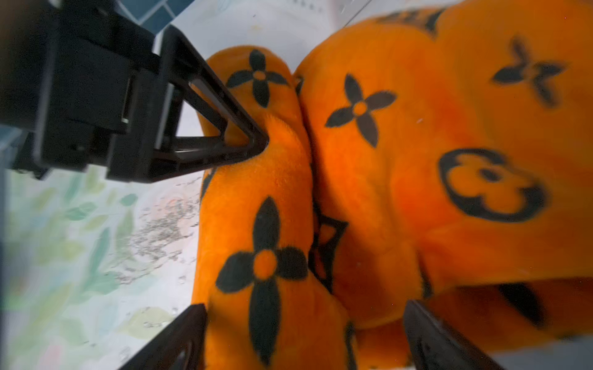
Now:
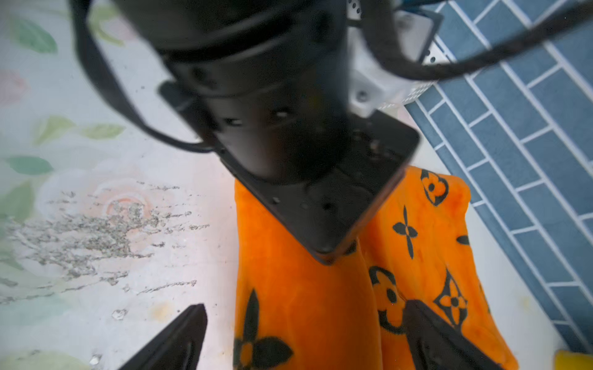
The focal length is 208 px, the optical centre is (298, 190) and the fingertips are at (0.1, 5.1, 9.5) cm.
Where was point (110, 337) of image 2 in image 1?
[179, 295]
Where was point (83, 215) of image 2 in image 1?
[154, 219]
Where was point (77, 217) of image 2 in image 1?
[152, 222]
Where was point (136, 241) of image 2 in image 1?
[183, 227]
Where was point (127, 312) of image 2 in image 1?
[185, 277]
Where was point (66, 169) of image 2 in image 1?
[142, 194]
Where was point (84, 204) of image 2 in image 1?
[154, 212]
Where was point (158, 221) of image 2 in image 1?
[192, 208]
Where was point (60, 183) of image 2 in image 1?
[141, 204]
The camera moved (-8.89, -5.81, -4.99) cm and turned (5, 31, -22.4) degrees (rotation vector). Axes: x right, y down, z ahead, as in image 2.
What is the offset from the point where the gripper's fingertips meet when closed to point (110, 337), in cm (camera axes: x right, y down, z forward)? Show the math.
Same point in image 1: (179, 295)
Lens distortion: small
Corrected for the turn = (179, 295) rotated by (-5, -31, 22.4) degrees = (-189, 286)
Shift in x = -189 - 110 = -299 px
Pixels from centre = -189 - 298 = -487 px
Depth = (focal length · move right - pixels from centre · move ahead) / shift = (208 · (-8.89) - (-487) · (-4.99)) / (-299) = (-1849.12 - 2430.13) / (-299) = -4279.25 / (-299) = 14.3 cm
Right of the camera ≈ -13.0 cm
Down from the camera ≈ 9.4 cm
From the fingertips = (right, down, depth) - fingertips = (-13.0, 9.4, 14.3) - (0.1, 5.1, 9.5) = (-13.1, 4.3, 4.8) cm
Between the fingers? no
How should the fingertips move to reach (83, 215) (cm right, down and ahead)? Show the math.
Same point in image 1: (154, 219)
Lens distortion: small
Corrected for the turn = (154, 219) rotated by (-5, -31, 22.4) degrees = (-168, 123)
Shift in x = -168 - 83 = -251 px
Pixels from centre = -168 - 298 = -466 px
Depth = (focal length · move right - pixels from centre · move ahead) / shift = (208 · (-8.89) - (-466) · (-4.99)) / (-251) = (-1849.12 - 2325.34) / (-251) = -4174.46 / (-251) = 16.6 cm
Right of the camera ≈ -17.2 cm
Down from the camera ≈ 1.8 cm
From the fingertips = (right, down, depth) - fingertips = (-17.2, 1.8, 16.6) - (0.1, 5.1, 9.5) = (-17.3, -3.3, 7.1) cm
Between the fingers? no
